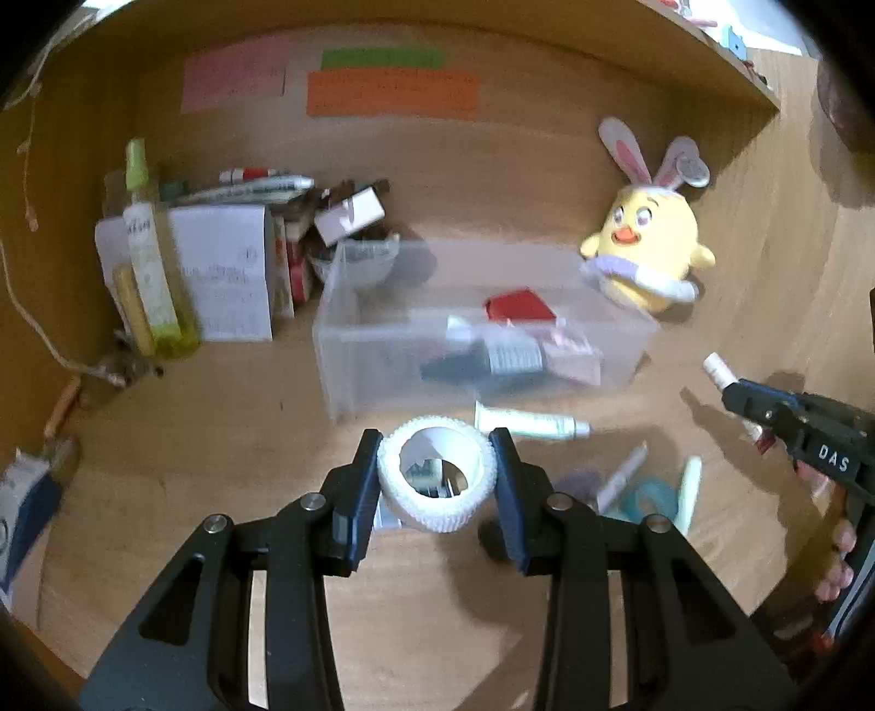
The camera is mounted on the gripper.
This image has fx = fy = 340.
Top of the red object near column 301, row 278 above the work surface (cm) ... 7.5
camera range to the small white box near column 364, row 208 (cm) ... 32.9
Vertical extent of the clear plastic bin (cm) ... 7.5
